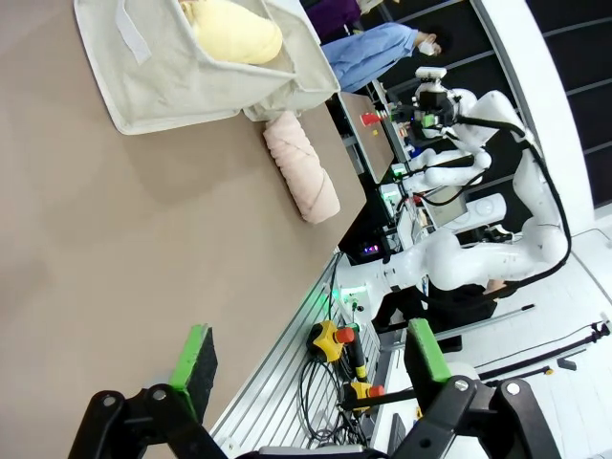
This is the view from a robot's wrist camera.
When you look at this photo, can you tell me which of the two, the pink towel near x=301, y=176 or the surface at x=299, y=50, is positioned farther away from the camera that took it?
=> The surface at x=299, y=50
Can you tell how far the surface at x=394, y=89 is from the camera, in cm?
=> 406.0 cm
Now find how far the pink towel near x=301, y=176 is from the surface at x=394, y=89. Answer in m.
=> 4.017 m
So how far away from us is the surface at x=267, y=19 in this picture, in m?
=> 0.457 m
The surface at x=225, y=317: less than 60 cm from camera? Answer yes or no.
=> Yes
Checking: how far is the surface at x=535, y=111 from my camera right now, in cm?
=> 324.0 cm
